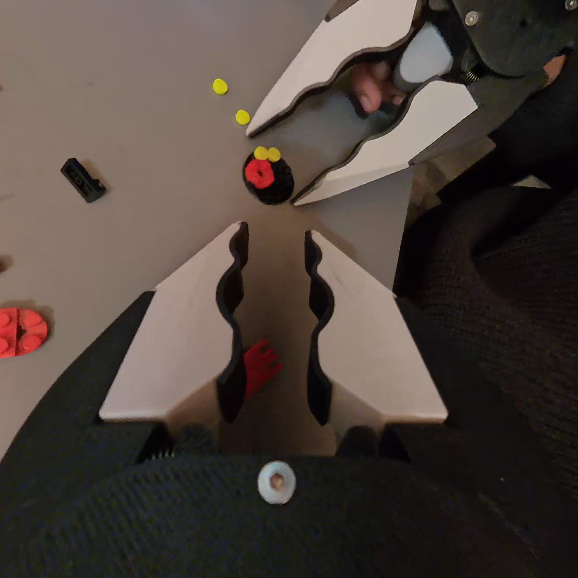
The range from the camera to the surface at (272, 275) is 0.17 meters.
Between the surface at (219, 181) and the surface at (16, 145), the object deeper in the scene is the surface at (219, 181).
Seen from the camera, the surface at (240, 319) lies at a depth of 0.16 meters.
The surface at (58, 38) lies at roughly 0.13 meters from the camera.
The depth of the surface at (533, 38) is 0.14 meters.
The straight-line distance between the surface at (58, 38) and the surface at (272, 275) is 0.14 meters.
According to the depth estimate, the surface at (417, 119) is 0.16 meters from the camera.
